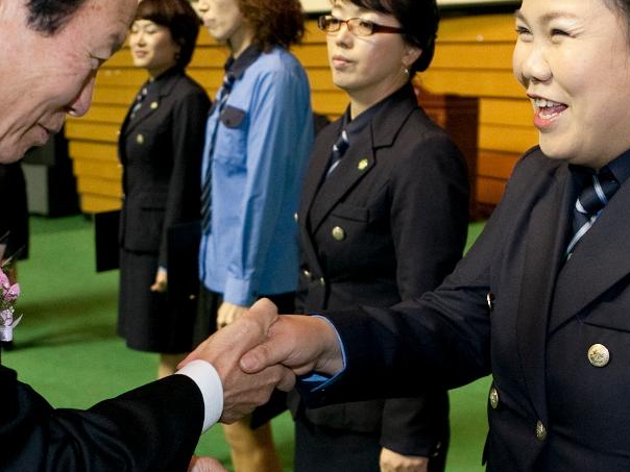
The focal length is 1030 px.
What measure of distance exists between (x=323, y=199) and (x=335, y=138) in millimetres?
208

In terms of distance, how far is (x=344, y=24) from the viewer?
2534mm

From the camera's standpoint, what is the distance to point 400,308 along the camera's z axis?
1.79m

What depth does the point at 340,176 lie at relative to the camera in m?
2.45

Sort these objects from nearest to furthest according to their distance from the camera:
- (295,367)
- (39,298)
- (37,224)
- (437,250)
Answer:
(295,367)
(437,250)
(39,298)
(37,224)

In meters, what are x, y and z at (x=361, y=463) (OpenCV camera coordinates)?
(0.11, 0.52, 2.39)

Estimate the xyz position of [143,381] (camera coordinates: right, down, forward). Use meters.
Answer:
(-0.86, 0.73, 5.15)

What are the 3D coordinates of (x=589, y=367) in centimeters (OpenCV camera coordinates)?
(36, 17, 136)

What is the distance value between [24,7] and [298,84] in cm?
221

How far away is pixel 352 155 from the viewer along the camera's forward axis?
246cm

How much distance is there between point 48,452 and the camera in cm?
110

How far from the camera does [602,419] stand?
52.8 inches

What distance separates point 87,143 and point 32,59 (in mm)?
10207

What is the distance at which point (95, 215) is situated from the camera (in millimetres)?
4214

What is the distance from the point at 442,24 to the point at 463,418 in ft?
19.9

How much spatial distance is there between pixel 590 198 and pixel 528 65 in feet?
0.72

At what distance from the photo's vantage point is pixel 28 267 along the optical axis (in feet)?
26.4

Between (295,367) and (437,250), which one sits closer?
(295,367)

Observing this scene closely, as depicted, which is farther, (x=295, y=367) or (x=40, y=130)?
(x=295, y=367)

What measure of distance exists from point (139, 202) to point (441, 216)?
2.13 metres

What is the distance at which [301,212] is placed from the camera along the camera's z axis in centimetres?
257

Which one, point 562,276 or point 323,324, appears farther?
point 323,324

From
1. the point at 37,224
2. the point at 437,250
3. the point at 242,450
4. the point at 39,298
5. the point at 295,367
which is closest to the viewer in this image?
the point at 295,367
